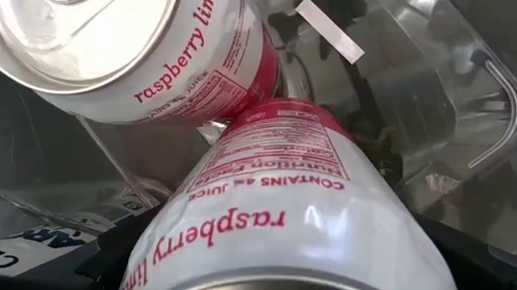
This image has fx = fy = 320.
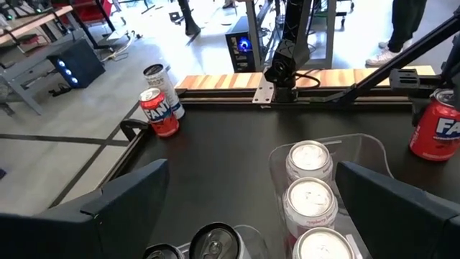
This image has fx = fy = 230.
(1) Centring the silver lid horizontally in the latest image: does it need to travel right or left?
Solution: left
